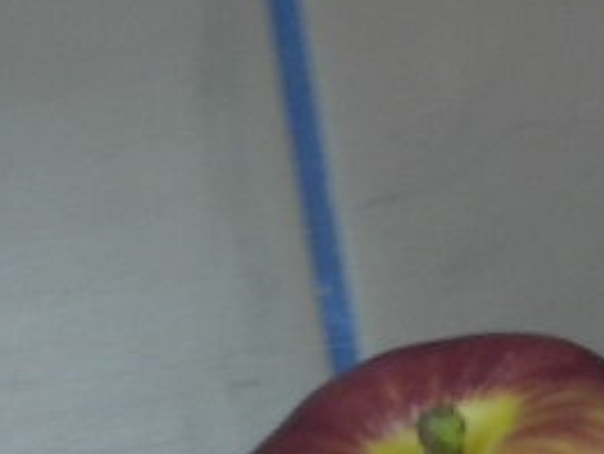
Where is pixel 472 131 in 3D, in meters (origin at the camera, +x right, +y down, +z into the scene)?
(0.050, -0.028, 0.308)

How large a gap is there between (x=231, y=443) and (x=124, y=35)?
0.13 m

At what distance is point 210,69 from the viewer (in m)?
0.31

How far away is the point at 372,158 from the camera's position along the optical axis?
12.33 inches

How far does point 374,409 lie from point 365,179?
0.17m

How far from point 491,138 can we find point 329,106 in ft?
0.16

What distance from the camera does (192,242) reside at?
0.33m

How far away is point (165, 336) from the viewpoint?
1.095ft

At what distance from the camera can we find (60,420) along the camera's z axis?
0.34 metres

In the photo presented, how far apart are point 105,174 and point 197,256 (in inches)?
1.45

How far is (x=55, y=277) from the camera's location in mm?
333

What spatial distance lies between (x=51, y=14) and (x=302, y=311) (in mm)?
115

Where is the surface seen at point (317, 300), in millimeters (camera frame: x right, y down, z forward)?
(5, 22, 326)

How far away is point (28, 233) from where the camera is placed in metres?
0.33

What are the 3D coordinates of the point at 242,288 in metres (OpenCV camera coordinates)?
(-0.018, 0.019, 0.327)

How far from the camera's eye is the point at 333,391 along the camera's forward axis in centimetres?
16.0

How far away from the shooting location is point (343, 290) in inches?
12.77
